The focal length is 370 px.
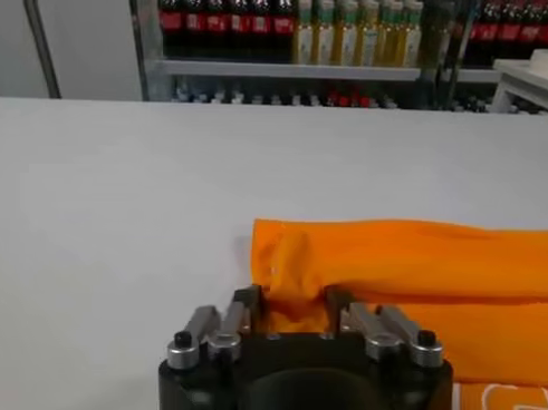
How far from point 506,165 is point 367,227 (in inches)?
10.20

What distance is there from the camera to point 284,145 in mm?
459

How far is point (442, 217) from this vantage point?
33.4 cm

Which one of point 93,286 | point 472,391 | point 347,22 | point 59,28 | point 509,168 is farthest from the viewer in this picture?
point 59,28

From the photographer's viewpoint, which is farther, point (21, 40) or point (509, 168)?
point (21, 40)

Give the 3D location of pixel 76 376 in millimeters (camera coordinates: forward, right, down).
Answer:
(189, -104, 90)

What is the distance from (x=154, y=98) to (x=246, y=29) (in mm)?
376

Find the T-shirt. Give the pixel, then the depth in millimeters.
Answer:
(449, 279), 248 millimeters

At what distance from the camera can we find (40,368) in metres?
0.192

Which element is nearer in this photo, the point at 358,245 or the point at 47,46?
the point at 358,245

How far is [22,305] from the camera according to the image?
0.747ft

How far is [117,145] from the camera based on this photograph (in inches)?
17.45

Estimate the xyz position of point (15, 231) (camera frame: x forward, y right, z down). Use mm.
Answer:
(293, -209, 21)

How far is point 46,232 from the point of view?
0.293 meters

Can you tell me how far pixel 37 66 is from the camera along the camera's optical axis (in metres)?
1.721

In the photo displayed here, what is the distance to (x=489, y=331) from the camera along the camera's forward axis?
8.64 inches

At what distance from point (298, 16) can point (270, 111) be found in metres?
0.768

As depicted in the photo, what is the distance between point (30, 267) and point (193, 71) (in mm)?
1075
